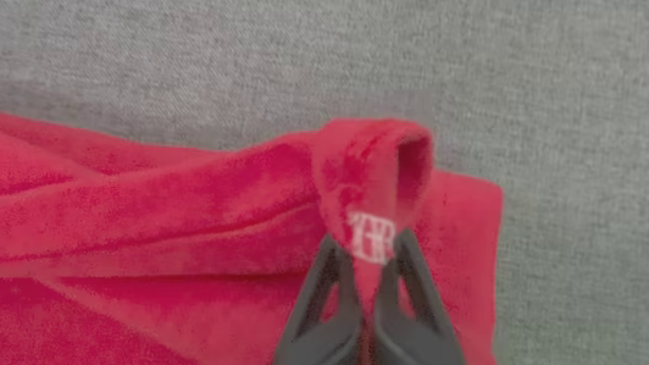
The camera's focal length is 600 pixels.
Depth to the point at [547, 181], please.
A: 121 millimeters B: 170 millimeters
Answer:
B: 170 millimeters
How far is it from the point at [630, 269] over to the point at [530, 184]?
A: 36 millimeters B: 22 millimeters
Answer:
A: 36 millimeters
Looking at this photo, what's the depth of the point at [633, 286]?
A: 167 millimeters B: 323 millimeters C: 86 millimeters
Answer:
A: 167 millimeters
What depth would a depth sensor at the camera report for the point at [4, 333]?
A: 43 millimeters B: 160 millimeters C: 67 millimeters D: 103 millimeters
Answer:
B: 160 millimeters
